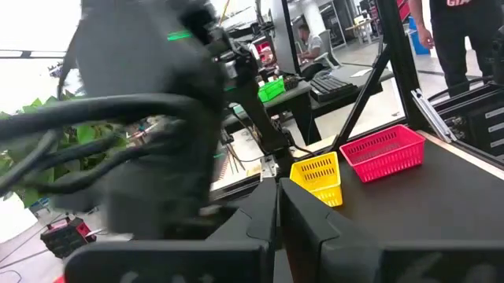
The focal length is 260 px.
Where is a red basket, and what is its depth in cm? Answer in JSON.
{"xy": [386, 156], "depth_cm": 51.2}
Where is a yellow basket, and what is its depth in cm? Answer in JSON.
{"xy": [316, 171], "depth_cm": 63.2}
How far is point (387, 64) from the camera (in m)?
0.625
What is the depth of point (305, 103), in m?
1.037
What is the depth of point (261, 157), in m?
0.758
